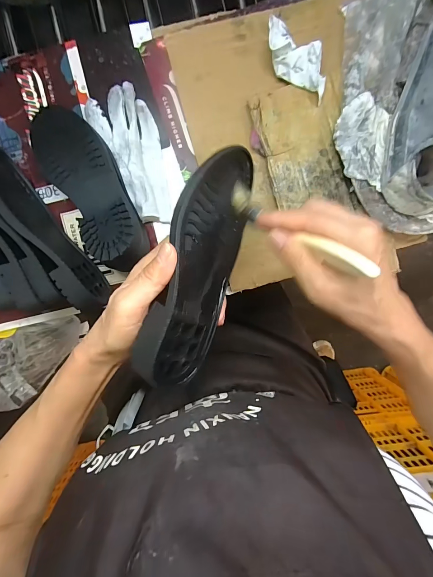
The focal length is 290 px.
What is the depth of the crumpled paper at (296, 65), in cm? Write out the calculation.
Opposite edges: (270, 16), (318, 104)
Physical size ~ 11.7 cm
Size in pixels = sqrt((318 - 270)**2 + (104 - 16)**2) = 100 px
Depth = focal length * physical size / size in pixels = 290 * 11.7 / 100 = 33.9 cm
